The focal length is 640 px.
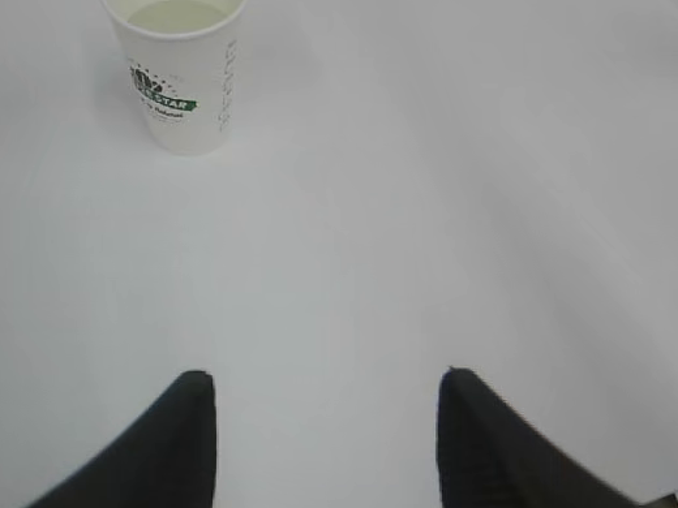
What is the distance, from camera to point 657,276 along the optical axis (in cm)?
44.8

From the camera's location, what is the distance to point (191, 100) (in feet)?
1.364

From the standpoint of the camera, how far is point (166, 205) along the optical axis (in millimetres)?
439

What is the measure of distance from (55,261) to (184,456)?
350mm

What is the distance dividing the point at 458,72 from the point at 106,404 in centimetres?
38.0

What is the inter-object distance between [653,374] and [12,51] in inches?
20.47

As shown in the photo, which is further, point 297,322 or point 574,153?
point 574,153

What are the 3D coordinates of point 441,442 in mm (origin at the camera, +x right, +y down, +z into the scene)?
(18, 34, 117)

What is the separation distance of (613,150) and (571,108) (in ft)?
0.163

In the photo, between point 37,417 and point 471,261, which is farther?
point 471,261

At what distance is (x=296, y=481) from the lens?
0.348 m

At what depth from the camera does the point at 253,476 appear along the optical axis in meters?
0.347

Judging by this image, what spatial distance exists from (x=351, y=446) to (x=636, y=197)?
28.9 cm

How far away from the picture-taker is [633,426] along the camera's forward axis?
1.271 ft

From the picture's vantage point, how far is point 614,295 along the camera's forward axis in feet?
1.433

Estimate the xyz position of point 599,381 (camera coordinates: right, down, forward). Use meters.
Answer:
(0.158, 0.078, 0.401)

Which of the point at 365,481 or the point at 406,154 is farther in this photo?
the point at 406,154

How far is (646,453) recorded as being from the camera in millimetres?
379

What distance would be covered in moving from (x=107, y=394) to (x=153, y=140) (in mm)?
196

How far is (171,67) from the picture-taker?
0.384 m

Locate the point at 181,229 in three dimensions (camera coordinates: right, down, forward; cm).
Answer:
(-10.6, -1.6, 42.9)
